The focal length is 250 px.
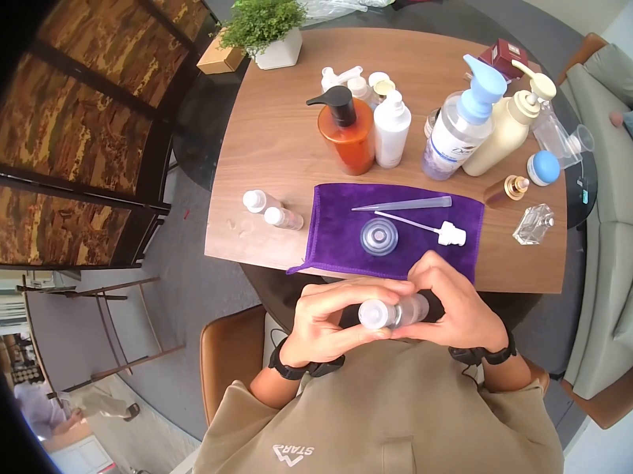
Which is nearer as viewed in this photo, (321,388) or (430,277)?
(430,277)

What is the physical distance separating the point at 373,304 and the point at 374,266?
0.593 feet

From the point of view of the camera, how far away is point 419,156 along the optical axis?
0.369m

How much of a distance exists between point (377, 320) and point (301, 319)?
7.9 cm

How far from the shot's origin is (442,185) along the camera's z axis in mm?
367

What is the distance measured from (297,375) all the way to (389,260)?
0.225m

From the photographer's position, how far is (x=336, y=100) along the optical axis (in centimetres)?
21.9

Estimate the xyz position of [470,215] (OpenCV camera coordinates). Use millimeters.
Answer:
(251, -36, 341)

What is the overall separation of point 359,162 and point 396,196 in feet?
0.262

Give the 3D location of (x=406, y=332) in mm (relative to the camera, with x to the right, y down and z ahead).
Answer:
(97, 108, 246)

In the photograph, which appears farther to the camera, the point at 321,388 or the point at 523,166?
the point at 523,166

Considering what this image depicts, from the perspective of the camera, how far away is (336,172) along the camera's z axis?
40.5 centimetres

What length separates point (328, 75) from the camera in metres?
0.276

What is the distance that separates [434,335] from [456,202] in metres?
0.226

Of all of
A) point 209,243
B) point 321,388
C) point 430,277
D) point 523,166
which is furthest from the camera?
point 209,243

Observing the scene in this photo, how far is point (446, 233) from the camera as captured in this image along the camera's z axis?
33.3cm

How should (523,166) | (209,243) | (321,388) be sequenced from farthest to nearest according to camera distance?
1. (209,243)
2. (523,166)
3. (321,388)

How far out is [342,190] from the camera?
394mm

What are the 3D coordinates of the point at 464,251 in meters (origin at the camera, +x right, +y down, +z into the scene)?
(0.232, 0.024, 0.334)

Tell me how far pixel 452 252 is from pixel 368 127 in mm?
227

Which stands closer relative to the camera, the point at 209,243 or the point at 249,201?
the point at 249,201

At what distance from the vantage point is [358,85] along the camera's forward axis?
11.01 inches

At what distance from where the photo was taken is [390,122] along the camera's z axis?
0.234 metres
